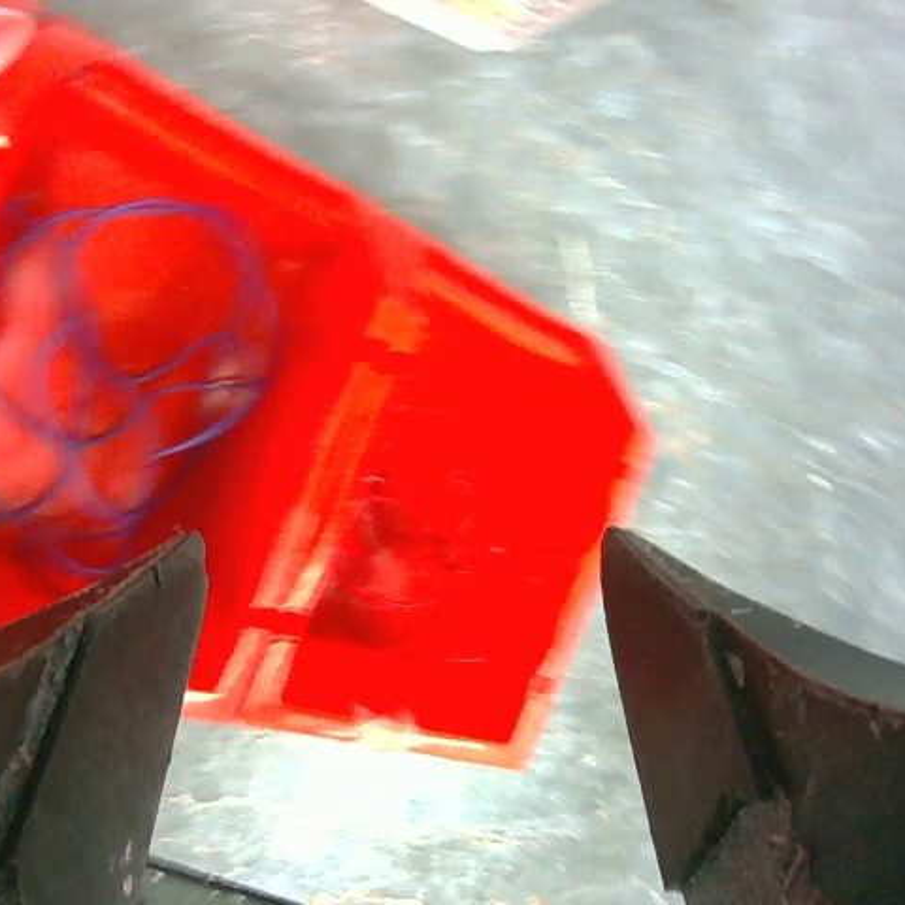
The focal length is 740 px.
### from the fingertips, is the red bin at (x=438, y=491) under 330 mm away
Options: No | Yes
Yes

